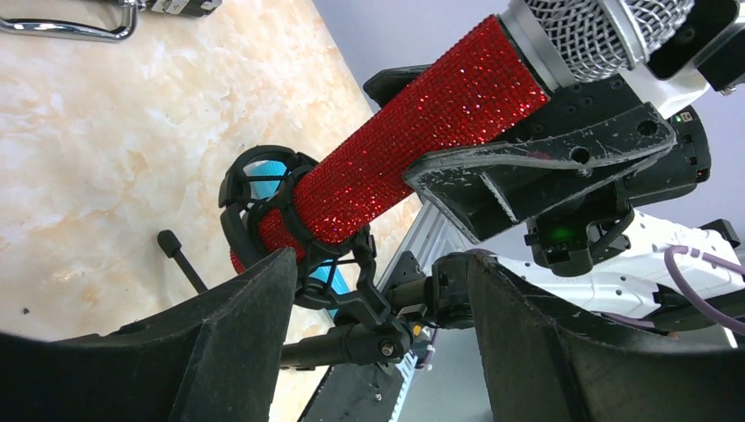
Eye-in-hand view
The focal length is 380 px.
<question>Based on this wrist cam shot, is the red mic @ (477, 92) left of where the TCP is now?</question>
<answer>No.</answer>
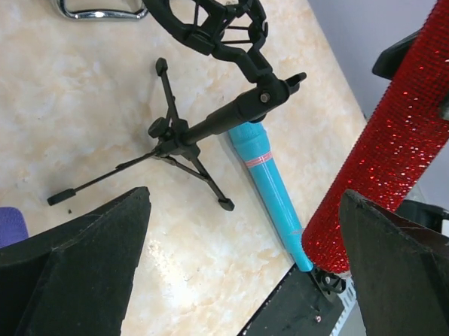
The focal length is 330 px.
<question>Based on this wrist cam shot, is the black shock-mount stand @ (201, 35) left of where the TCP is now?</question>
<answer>Yes.</answer>
